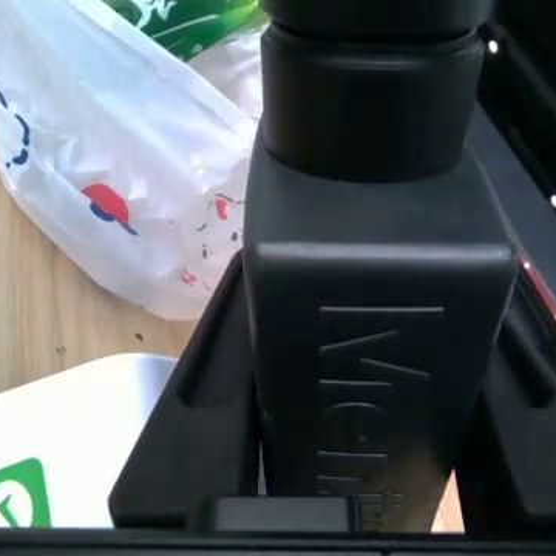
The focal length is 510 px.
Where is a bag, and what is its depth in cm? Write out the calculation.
Position in the image: (122, 138)
Endpoints: (31, 217), (144, 36)
Size in the image = sqrt((144 - 31)**2 + (217 - 36)**2) = 213 px
Real size ~ 6.9 cm
Distance from the camera = focal length * real size / size in the image = 510 * 6.9 / 213 = 16.5 cm
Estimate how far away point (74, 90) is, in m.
0.15
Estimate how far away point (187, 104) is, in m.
0.17
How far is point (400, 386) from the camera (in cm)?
7.5
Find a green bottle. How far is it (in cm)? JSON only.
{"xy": [187, 23], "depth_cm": 27.8}
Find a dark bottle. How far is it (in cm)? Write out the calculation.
Position in the image: (380, 249)
Endpoints: (244, 265), (516, 265)
Size in the image = 516 - 244 = 272 px
Real size ~ 3.4 cm
Distance from the camera = focal length * real size / size in the image = 510 * 3.4 / 272 = 6.4 cm
